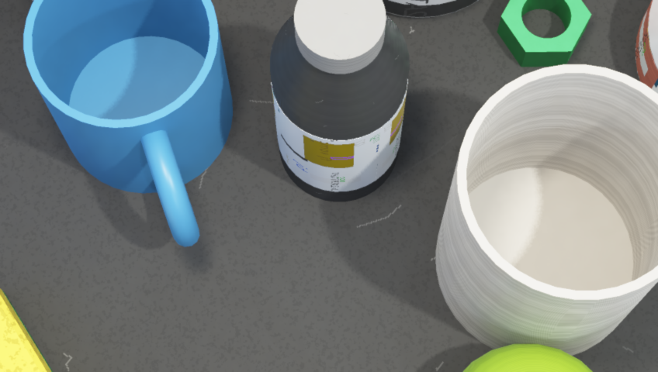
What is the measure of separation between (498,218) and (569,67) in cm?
11.0

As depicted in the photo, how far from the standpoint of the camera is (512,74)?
24.38 inches

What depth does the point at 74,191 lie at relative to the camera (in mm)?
605

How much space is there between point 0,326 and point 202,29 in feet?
0.452

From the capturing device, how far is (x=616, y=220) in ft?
1.957

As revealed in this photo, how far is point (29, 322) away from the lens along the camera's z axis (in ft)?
1.934

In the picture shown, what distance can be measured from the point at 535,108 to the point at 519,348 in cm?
8.7

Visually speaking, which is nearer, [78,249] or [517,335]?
[517,335]

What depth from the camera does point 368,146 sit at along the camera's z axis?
0.542 m

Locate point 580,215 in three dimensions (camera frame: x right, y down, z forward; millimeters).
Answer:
(101, 12, 597)

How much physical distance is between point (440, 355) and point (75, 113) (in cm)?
17.2

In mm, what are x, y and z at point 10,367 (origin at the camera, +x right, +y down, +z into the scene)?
(-118, 68, 552)

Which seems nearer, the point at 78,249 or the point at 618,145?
the point at 618,145

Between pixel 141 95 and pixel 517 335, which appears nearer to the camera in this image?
pixel 517 335

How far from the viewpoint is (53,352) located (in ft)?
1.923

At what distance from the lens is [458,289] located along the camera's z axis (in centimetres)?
55.4

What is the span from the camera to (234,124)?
61.3cm

